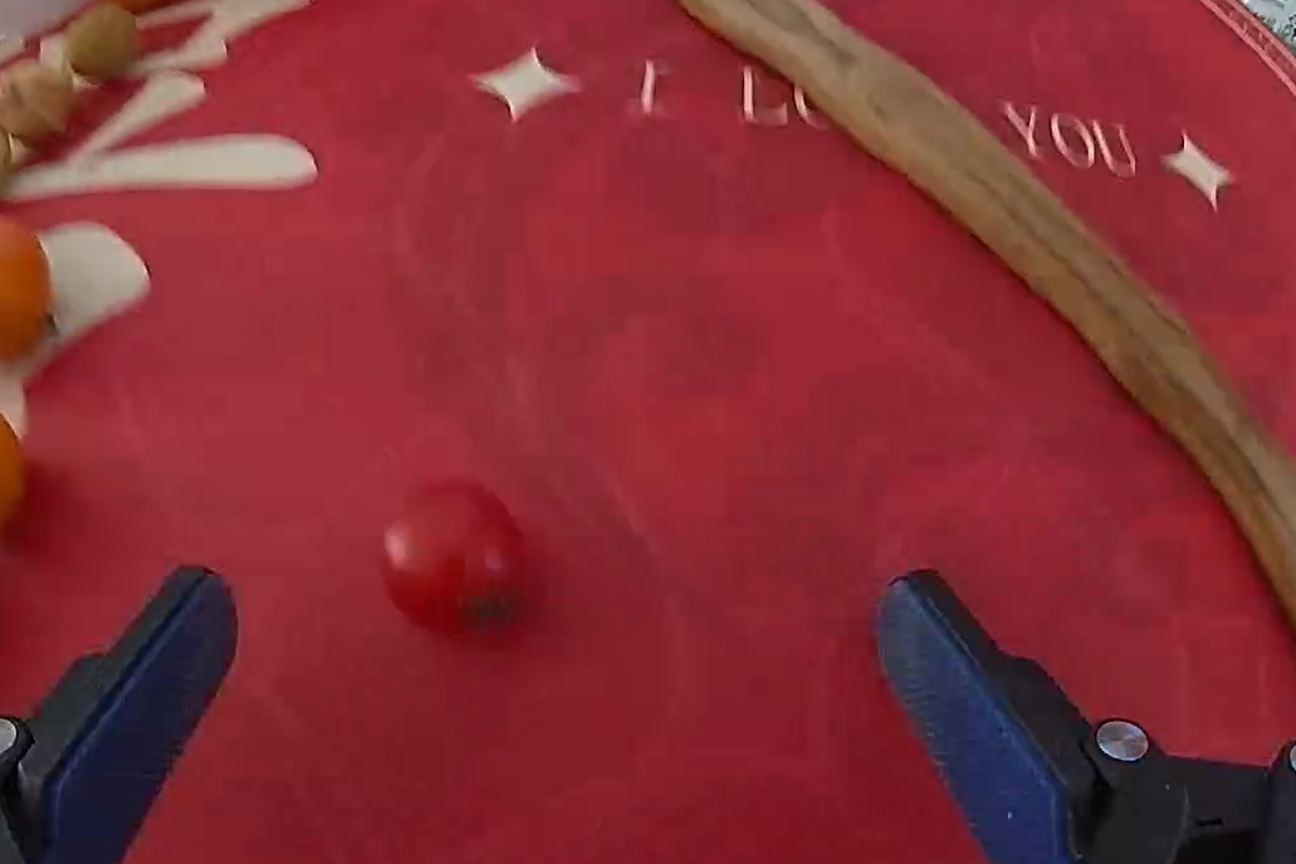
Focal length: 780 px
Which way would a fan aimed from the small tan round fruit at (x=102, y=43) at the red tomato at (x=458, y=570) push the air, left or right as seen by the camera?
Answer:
right
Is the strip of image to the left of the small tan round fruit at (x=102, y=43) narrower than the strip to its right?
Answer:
yes
